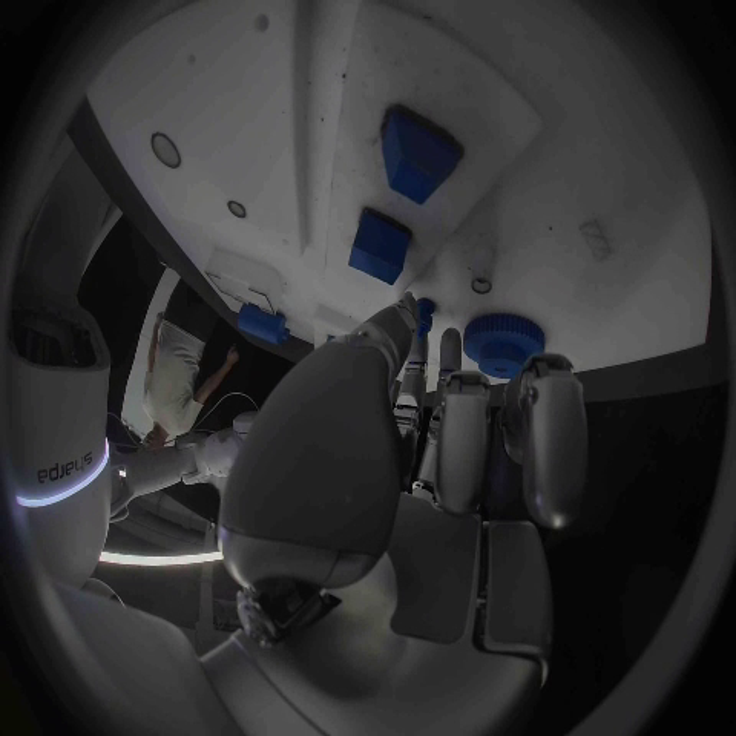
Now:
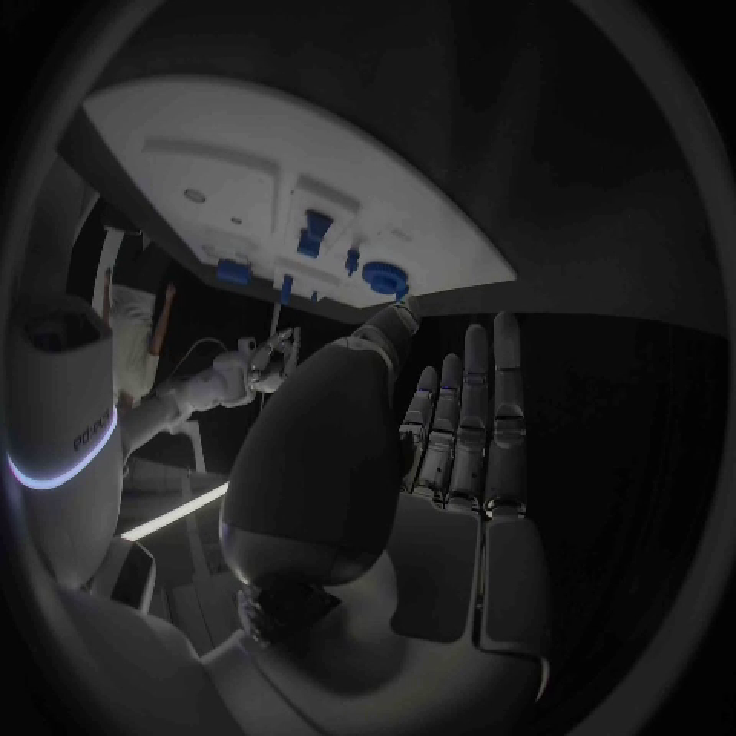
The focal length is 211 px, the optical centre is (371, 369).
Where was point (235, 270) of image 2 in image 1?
[260, 321]
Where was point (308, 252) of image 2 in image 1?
[378, 265]
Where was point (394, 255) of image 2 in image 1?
[543, 297]
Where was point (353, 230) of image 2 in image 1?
[482, 225]
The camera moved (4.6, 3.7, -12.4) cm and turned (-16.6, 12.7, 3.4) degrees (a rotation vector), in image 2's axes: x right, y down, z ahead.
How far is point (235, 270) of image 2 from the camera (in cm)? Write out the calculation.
Same point in image 1: (260, 321)
Lens distortion: too large to triangulate
Depth ~ 31.5 cm
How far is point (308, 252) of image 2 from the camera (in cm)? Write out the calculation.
Same point in image 1: (378, 265)
Lens distortion: too large to triangulate
Depth ~ 19.2 cm
